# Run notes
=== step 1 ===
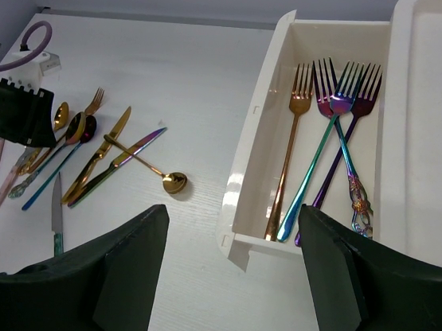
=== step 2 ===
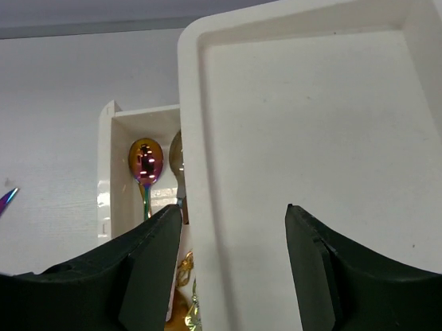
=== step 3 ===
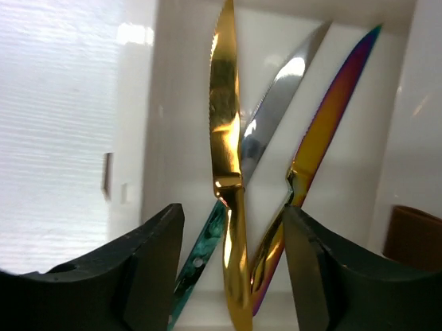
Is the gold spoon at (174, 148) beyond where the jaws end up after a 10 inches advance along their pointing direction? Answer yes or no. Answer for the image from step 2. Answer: No
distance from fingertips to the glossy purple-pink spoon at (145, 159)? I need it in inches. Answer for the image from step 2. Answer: 9.0 inches
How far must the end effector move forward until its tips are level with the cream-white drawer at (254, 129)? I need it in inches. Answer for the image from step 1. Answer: 5.1 inches
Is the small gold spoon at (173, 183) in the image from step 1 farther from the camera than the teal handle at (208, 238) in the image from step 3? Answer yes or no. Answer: Yes
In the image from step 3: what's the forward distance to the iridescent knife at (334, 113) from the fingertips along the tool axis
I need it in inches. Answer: 3.4 inches
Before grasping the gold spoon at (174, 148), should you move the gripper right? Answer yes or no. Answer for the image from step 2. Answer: No
